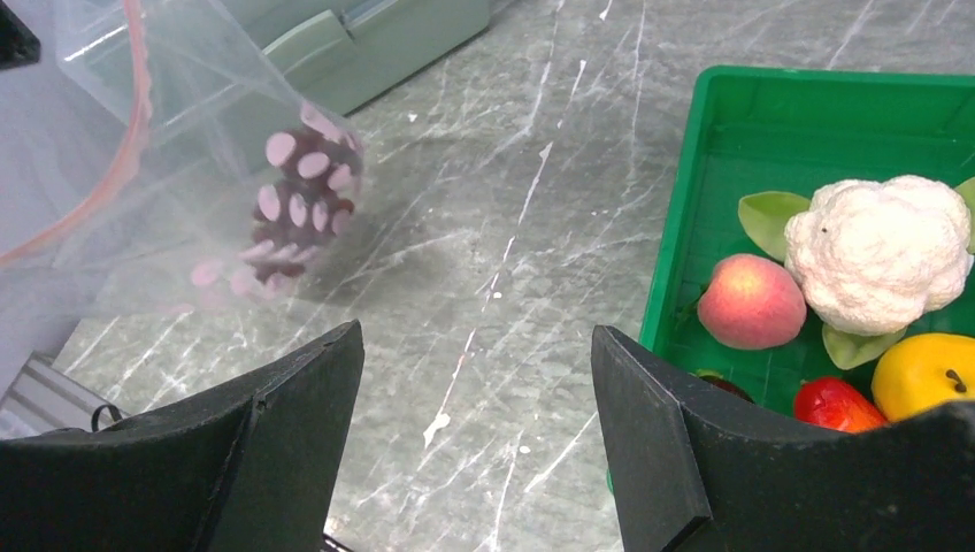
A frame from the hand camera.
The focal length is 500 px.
Holding the peach still, which way must the gripper be shifted, left or right as the camera sees it, to end up at the peach?
a: left
b: right
Answer:
b
Hit the green tray @ (793, 131) sideways toward the farthest side edge of the frame. Which way is that, left or right?
a: left
b: right
Answer:
a
Scanning the photo from top to bottom, do you reach the green leaf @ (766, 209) before the peach?
a: no
b: yes
Answer:
b
